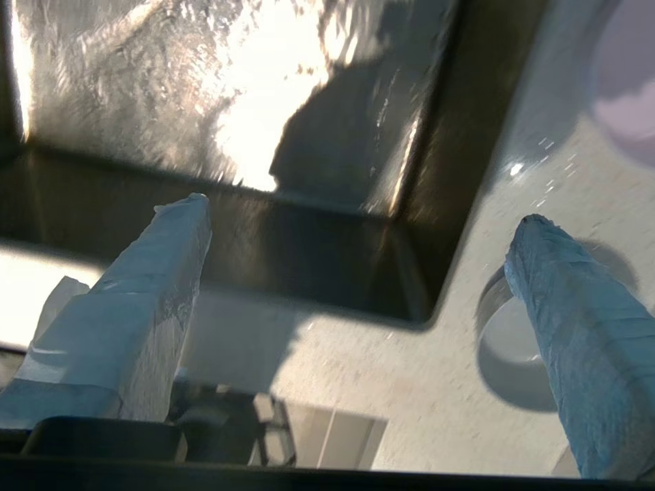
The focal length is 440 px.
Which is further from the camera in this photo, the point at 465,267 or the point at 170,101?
the point at 170,101

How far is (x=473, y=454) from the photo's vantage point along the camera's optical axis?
42.0 cm

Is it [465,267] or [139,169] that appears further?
[139,169]

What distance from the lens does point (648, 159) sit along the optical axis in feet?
0.856

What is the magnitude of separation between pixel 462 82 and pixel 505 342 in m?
0.233

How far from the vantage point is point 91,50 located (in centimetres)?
49.0

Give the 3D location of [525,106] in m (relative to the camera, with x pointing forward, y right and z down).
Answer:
(0.288, 0.128, -0.091)

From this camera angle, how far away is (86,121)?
51.7 centimetres

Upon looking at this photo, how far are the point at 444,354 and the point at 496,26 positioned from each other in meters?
0.269

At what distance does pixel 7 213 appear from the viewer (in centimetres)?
40.6

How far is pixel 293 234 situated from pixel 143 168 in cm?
21.2

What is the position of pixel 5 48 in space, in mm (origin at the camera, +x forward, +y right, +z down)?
(477, -354, -216)

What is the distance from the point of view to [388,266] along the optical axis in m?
0.451

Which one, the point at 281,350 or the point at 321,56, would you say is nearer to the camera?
the point at 281,350

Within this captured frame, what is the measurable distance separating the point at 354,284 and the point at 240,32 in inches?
11.83

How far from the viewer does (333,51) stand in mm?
479

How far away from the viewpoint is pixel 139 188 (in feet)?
1.638
